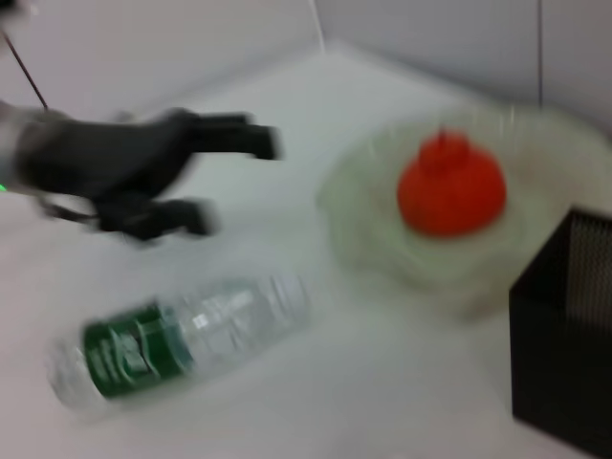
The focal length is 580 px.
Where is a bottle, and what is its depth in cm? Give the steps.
Location: (203, 332)
Endpoints: (49, 377), (307, 302)
Apparent size = sqrt((307 - 49)**2 + (377 - 302)**2) = 269 px
Physical size ~ 17.6 cm
Distance = focal length * physical size / apparent size = 580 * 17.6 / 269 = 37.9 cm
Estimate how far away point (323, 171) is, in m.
0.55
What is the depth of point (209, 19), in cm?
79.6
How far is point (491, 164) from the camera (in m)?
0.43
